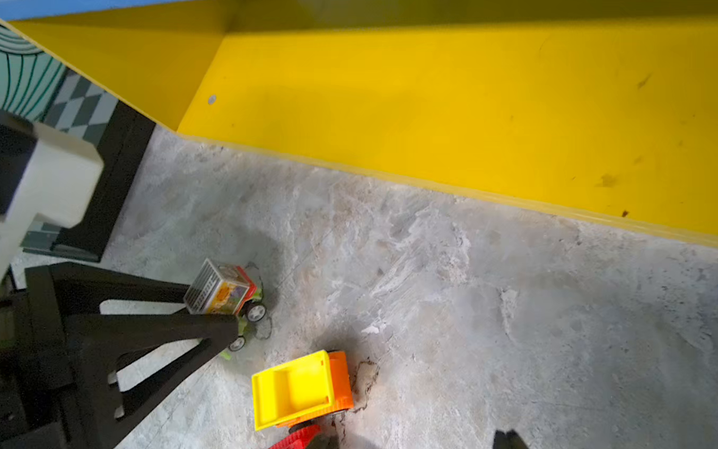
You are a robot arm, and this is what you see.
i need the depth for pixel <538, 61> 196 millimeters
At what distance from the camera does pixel <234, 116> appear? 330 millimeters
Give me the depth of pixel <677, 419>. 123 millimeters
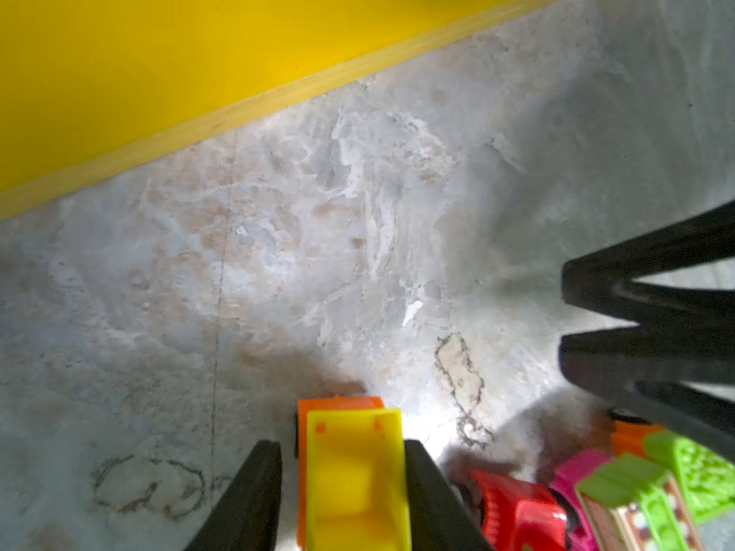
i need the depth for pixel <700, 78> 179 millimeters
At what distance from the camera does pixel <485, 143> appear? 140 millimeters
Give me the depth of pixel <377, 117>. 128 millimeters
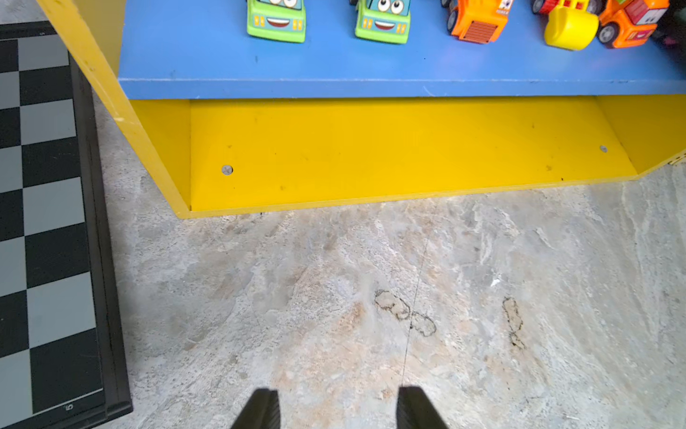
i need the depth for pixel <177, 305> 244 millimeters
At what distance from the camera does pixel <58, 56> appear? 267 millimeters
Give me the depth of pixel <366, 416>. 238 millimeters
